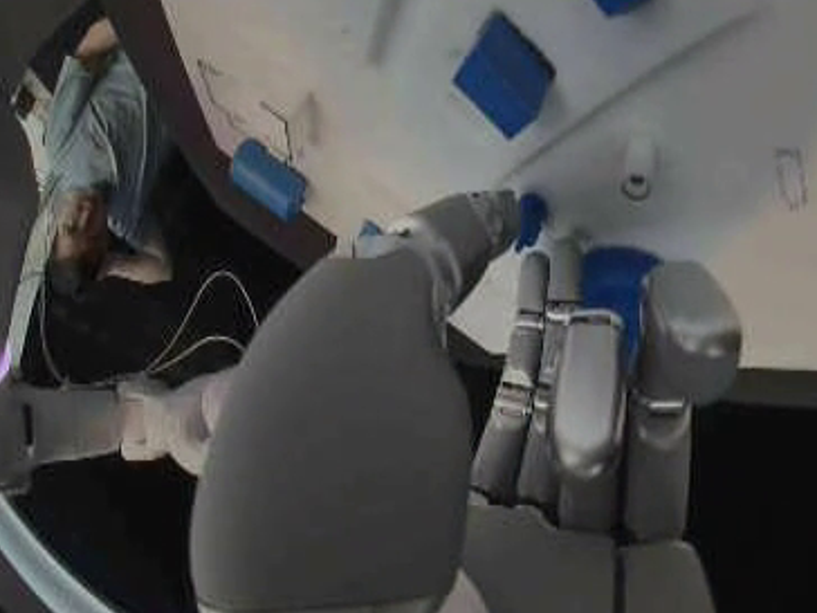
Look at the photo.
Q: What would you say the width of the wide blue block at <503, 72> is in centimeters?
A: 2.0
